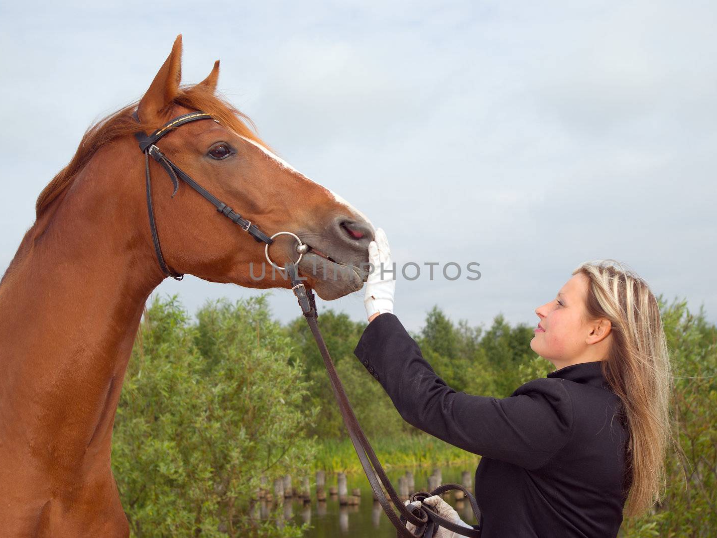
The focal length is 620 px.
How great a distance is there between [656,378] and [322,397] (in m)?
19.8

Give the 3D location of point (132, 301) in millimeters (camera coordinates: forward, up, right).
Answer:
(2149, -111, -778)

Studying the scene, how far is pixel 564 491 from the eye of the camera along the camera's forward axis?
183 cm

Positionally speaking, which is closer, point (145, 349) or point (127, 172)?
point (127, 172)

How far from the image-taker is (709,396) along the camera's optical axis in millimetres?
6004

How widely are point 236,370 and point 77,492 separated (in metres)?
5.52

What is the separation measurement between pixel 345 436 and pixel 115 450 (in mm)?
13741

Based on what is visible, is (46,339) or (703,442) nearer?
(46,339)

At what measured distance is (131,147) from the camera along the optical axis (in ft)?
7.29

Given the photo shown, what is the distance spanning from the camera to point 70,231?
2131 mm

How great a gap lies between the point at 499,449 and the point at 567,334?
48cm

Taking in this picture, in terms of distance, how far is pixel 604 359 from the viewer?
6.65ft

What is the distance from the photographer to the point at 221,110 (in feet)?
7.73

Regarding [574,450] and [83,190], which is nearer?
[574,450]

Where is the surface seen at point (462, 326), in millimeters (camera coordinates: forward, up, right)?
(35422, -3293, 5915)

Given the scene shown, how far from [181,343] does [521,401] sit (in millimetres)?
6457

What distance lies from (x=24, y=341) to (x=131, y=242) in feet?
1.51

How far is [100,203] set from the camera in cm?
215

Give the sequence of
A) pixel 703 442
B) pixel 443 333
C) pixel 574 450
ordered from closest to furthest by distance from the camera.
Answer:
pixel 574 450, pixel 703 442, pixel 443 333

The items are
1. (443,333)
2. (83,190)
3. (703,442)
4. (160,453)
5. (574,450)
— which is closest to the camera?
(574,450)

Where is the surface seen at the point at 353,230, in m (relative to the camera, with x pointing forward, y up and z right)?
(2.09, 0.13, -0.02)

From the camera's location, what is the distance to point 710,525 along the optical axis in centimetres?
585

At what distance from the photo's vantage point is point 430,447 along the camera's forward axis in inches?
769
